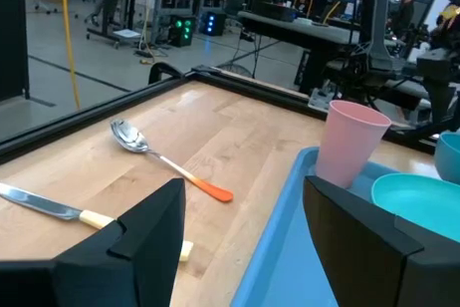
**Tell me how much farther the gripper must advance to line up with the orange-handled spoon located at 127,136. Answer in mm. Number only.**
313

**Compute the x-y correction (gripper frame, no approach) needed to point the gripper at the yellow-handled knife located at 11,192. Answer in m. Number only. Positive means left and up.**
[+0.204, -0.106]

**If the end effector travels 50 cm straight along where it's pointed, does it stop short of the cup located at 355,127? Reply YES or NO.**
NO

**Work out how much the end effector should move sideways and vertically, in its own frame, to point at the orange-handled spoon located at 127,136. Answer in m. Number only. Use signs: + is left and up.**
[+0.125, -0.101]

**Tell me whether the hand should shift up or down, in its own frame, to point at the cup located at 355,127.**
down

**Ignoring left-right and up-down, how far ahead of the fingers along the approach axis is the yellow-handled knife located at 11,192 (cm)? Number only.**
17.2

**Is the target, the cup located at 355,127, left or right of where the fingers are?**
right

